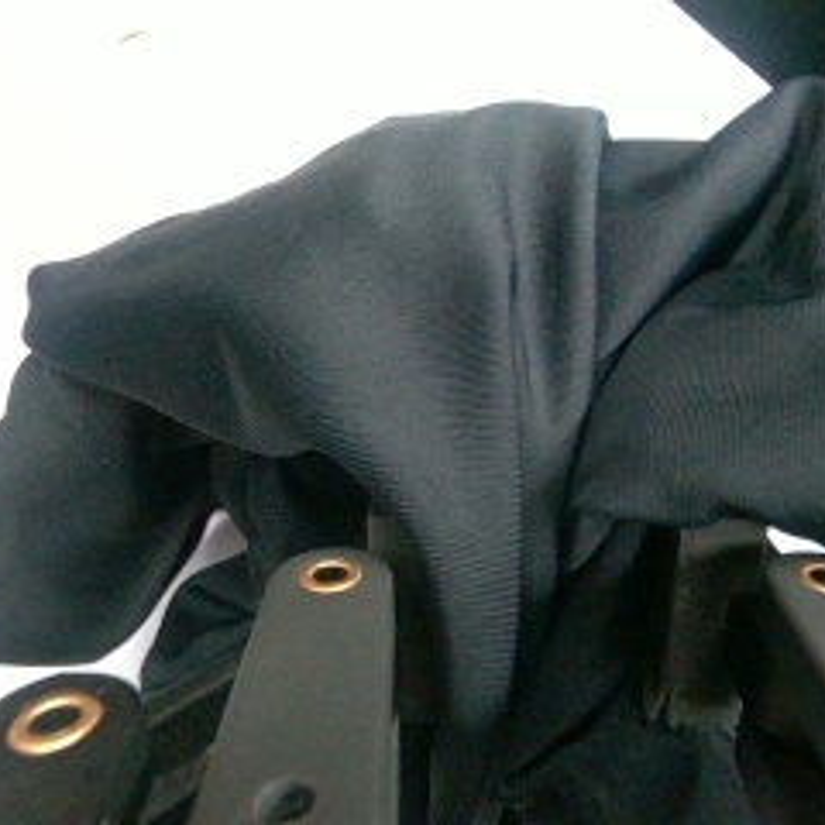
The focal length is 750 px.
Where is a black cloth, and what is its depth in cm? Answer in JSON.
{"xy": [544, 335], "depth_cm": 8.7}
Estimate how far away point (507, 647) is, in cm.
8.3
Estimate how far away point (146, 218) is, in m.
0.28
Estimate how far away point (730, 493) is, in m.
0.08
